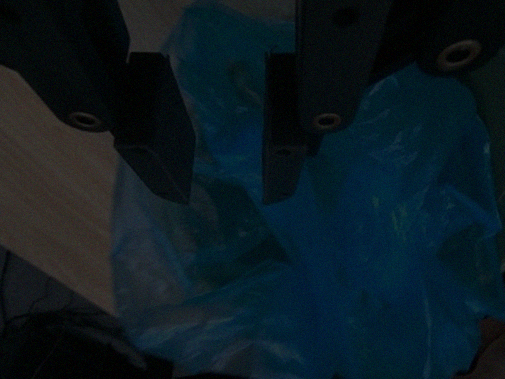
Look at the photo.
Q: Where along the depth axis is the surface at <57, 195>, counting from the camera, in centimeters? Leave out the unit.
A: 40.3
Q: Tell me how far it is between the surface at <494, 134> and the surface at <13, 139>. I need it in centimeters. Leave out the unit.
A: 42.5
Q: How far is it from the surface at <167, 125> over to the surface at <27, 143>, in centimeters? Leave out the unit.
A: 34.9
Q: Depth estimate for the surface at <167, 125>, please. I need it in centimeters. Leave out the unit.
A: 8.6
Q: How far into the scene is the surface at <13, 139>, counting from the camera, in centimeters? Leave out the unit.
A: 35.8
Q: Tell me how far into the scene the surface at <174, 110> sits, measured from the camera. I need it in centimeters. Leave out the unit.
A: 8.9
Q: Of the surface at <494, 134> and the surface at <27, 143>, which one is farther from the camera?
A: surface at <27, 143>
